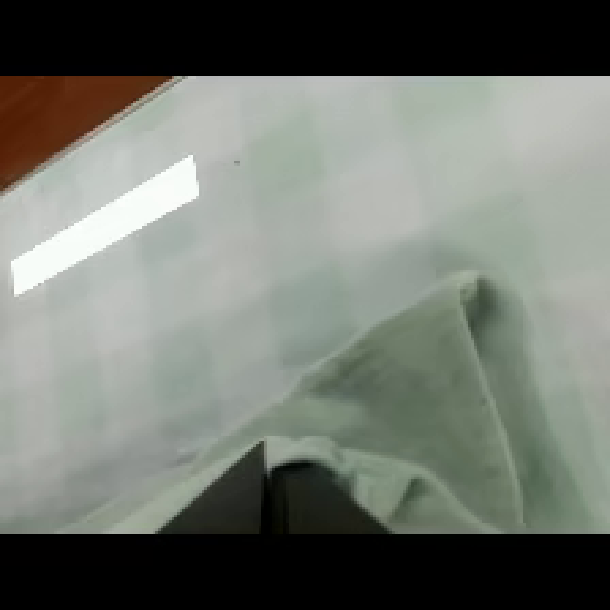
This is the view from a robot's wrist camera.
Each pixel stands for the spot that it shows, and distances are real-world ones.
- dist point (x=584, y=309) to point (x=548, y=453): 0.054 m
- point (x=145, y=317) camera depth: 0.348 m
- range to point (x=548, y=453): 0.226 m
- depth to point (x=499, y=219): 0.247 m
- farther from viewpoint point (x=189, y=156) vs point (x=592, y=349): point (x=189, y=156)
